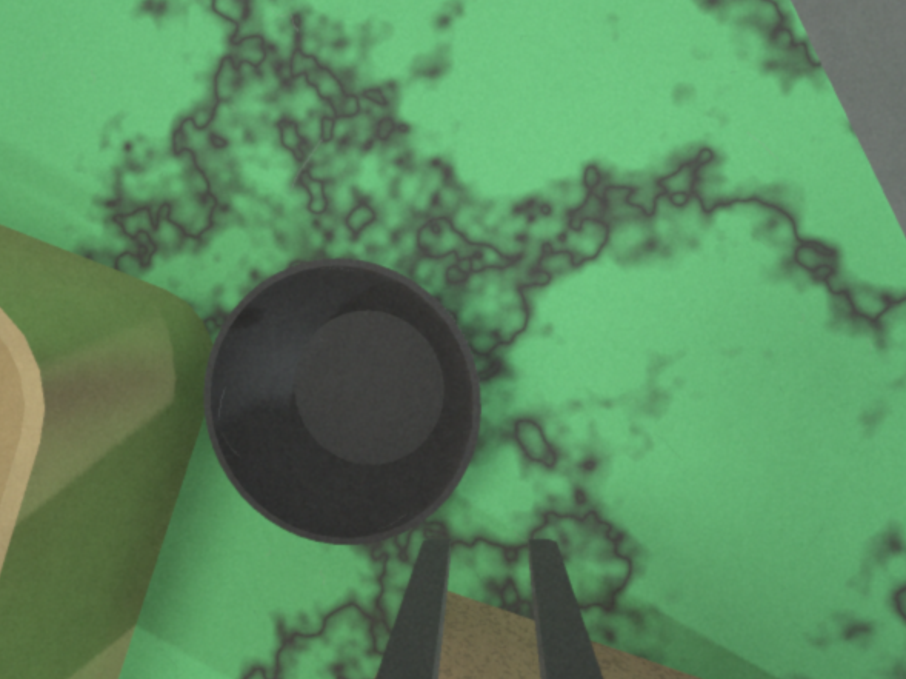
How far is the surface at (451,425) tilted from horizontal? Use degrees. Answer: 55
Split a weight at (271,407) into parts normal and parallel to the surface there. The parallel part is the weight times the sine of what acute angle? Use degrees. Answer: 54
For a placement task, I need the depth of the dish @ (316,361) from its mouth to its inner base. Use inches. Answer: 1.0
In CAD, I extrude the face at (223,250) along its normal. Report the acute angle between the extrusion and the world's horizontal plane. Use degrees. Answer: 90
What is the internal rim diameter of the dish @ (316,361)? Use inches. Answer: 3.0
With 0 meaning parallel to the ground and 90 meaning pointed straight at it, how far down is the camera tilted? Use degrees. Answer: 78
